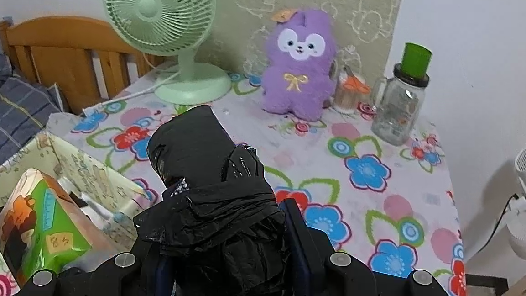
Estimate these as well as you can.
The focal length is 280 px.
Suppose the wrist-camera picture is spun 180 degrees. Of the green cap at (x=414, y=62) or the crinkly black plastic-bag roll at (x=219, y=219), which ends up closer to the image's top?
the crinkly black plastic-bag roll
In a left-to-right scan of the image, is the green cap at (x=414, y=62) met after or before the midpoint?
after
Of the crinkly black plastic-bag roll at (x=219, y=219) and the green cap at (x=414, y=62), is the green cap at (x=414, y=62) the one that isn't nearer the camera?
yes
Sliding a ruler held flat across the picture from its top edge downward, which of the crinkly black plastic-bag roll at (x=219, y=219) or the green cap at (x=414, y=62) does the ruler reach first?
the green cap
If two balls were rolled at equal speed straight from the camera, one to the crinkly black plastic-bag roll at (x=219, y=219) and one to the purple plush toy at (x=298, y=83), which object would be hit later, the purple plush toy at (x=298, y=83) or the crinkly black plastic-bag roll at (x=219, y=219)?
the purple plush toy
